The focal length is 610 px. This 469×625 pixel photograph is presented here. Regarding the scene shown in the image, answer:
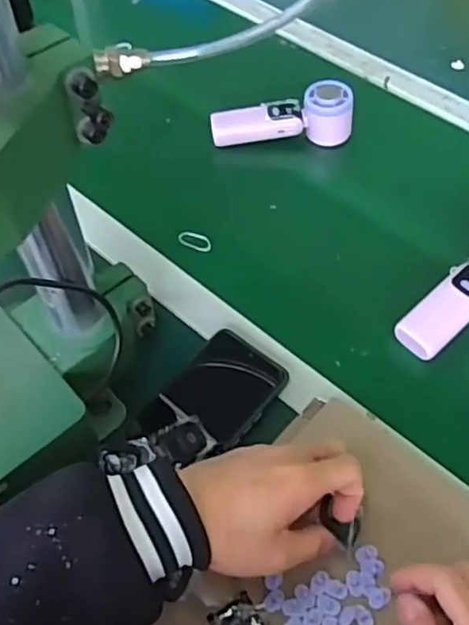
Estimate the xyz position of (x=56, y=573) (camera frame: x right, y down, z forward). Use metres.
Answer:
(-0.089, 0.131, 0.318)

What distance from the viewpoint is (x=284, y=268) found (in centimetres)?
60.5

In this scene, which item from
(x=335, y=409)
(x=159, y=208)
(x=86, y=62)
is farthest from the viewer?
(x=159, y=208)

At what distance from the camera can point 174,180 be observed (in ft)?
2.25

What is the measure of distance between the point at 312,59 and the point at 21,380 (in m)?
0.59

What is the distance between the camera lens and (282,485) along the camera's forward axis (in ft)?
1.23

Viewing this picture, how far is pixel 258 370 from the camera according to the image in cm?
52.5

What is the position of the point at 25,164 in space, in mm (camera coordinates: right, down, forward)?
(-104, -74, 307)

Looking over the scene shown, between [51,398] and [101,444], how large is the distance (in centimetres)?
5.6

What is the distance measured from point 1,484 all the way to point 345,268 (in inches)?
14.12

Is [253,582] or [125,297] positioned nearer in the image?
[253,582]

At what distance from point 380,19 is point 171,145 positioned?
395 mm

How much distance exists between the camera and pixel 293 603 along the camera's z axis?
416 millimetres

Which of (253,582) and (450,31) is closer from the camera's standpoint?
(253,582)

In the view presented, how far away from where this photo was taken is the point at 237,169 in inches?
28.04

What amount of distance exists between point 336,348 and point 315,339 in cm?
2.1

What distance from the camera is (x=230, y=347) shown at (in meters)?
0.54

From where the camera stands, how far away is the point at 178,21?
3.568 ft

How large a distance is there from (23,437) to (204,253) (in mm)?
255

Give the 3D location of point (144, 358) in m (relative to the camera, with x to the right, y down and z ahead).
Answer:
(-0.078, 0.039, 0.537)

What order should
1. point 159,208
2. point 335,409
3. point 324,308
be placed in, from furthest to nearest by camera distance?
point 159,208 > point 324,308 > point 335,409

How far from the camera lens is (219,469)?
386 millimetres

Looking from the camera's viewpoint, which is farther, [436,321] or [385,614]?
[436,321]
